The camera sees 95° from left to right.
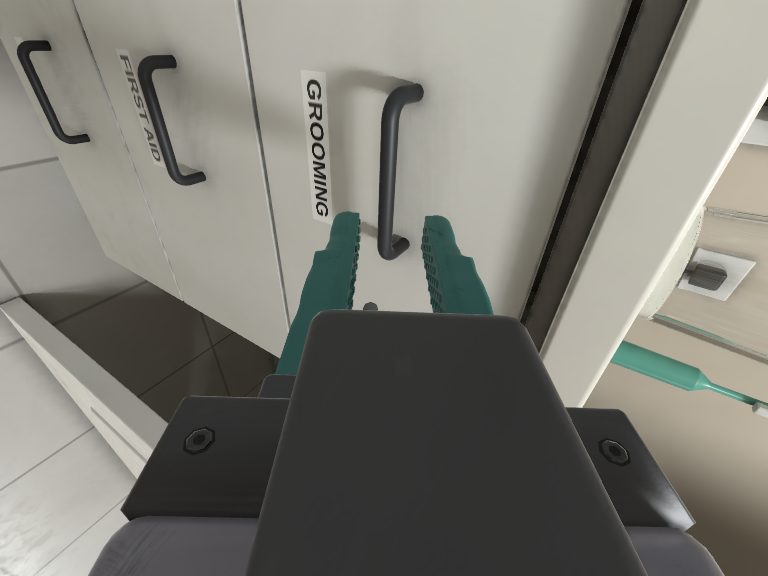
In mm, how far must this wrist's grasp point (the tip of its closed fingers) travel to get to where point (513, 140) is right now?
89

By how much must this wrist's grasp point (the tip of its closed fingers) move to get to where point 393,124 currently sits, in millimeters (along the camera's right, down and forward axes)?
(2, -61, 26)

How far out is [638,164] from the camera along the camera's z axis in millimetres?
151

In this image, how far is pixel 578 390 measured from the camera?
22.1 centimetres

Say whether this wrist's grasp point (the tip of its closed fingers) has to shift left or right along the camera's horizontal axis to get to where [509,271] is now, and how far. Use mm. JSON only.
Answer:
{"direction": "right", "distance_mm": 78}

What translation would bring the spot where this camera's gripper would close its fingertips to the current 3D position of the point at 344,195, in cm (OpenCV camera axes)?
(-3.4, -4.5, 10.9)

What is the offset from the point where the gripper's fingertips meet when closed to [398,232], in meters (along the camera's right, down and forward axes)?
(0.007, -0.014, 0.098)

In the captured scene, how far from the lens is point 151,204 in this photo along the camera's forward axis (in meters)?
0.46

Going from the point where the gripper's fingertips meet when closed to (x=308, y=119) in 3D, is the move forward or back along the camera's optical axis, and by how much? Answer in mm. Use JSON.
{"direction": "forward", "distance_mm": 93}

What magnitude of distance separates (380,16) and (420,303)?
0.19m

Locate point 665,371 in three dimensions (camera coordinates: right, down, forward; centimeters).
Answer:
(31.1, 9.2, 39.2)

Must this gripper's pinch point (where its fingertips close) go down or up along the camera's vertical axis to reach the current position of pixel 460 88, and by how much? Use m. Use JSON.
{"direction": "up", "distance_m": 0.082}

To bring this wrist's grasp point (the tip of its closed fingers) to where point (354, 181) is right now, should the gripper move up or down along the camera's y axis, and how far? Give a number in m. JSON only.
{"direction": "up", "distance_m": 0.052}

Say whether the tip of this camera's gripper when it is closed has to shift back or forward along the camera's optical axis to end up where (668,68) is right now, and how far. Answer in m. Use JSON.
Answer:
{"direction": "back", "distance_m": 0.033}

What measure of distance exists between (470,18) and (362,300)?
0.22 metres

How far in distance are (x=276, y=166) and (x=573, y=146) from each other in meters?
0.23

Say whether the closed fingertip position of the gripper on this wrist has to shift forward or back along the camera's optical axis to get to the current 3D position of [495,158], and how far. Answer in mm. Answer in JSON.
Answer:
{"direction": "forward", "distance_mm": 35}

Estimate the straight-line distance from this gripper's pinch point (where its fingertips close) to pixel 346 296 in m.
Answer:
0.07

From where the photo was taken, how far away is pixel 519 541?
0.092ft

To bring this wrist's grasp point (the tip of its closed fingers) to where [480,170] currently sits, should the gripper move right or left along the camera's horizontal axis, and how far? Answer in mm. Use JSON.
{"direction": "right", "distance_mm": 54}
